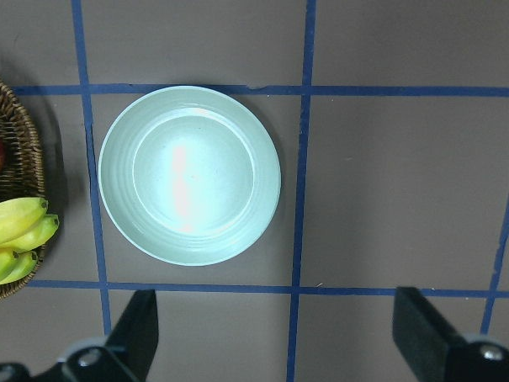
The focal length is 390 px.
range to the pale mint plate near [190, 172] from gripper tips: 29.9cm.
